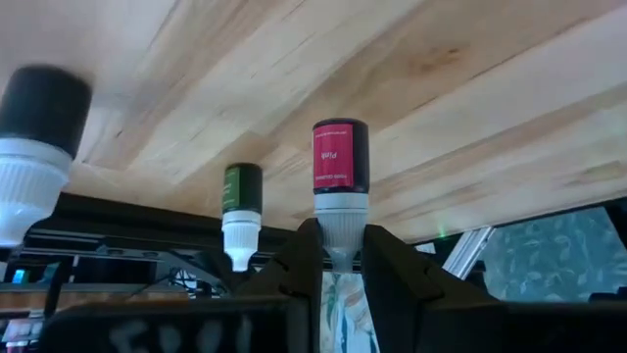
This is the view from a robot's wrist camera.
Give me the longest visible dimension of the white cap at pixel (x=240, y=221). [millimeters] 27 mm
how wide would u say the red label is
[millimeters] 12 mm
What size is the red label along its longest edge, in millimeters? 19 mm
The white cap at pixel (x=240, y=221) — depth, in millimeters? 143 mm
